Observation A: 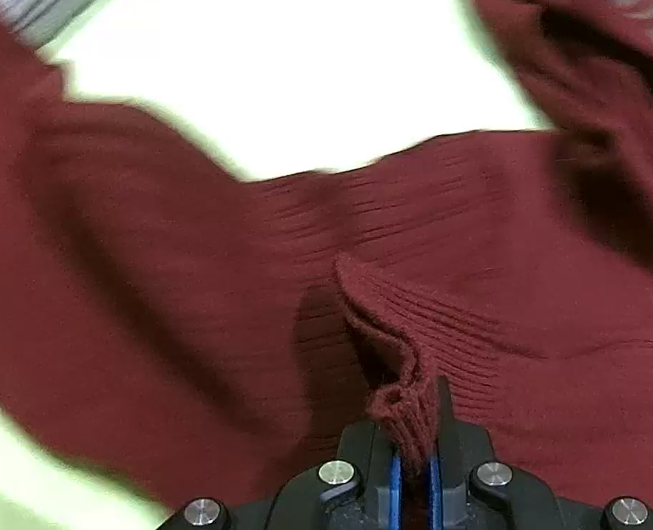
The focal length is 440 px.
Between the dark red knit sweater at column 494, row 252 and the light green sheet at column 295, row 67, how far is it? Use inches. 5.5
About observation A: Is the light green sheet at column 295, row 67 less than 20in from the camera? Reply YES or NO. YES.
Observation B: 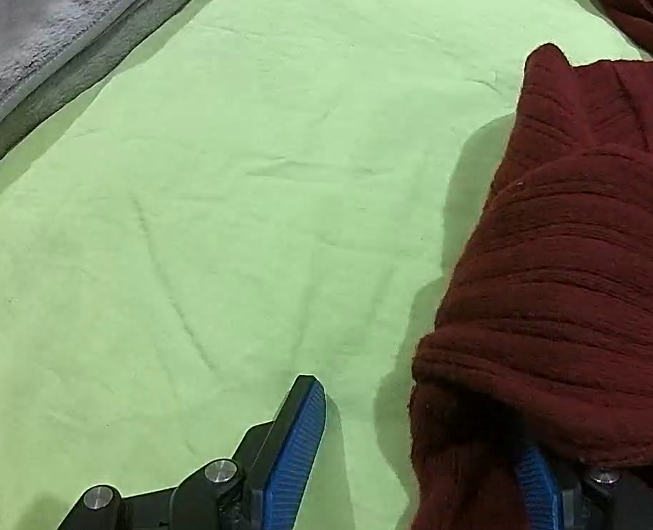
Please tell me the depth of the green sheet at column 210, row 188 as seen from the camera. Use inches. 6.4
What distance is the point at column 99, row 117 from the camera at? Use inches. 7.7
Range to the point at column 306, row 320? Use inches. 5.2
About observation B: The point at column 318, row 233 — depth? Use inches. 5.9
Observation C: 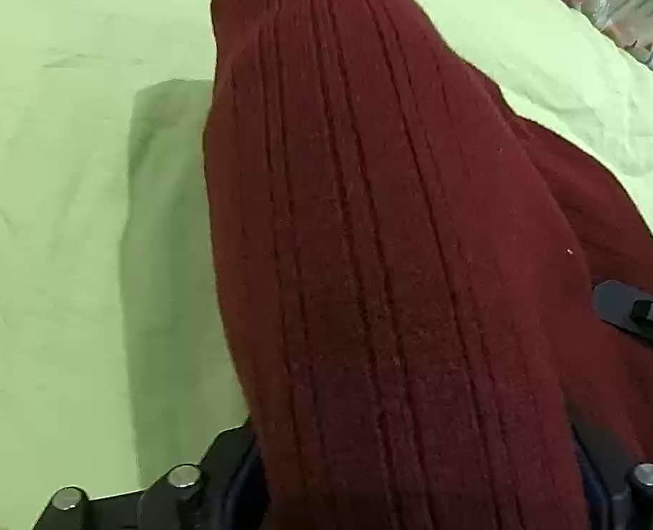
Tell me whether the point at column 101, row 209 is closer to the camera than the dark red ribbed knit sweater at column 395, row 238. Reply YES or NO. NO.
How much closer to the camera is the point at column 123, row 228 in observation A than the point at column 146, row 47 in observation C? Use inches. 1.7
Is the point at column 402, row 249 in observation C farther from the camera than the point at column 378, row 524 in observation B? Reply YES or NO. NO.
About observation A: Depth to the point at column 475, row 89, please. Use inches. 9.4
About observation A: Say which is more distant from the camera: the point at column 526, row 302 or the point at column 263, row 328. point at column 526, row 302
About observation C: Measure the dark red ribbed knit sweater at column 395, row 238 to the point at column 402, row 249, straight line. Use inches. 0.1
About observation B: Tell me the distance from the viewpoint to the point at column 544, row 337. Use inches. 3.3
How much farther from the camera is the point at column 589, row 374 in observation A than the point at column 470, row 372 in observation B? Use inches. 2.6
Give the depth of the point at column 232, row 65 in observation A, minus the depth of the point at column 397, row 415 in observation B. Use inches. 3.8
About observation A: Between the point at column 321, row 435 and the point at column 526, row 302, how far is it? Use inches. 4.0
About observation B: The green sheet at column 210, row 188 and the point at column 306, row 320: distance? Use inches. 2.6
